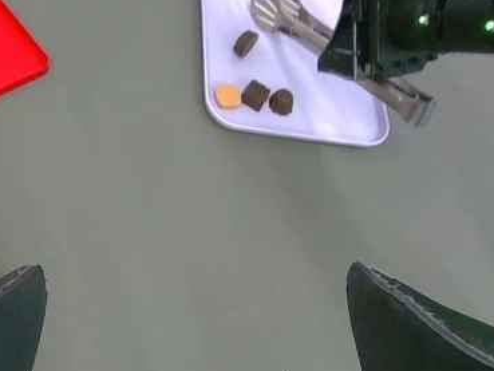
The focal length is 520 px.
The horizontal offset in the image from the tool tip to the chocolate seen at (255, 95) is 6 centimeters right.
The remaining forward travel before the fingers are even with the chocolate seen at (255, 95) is 38 centimeters.
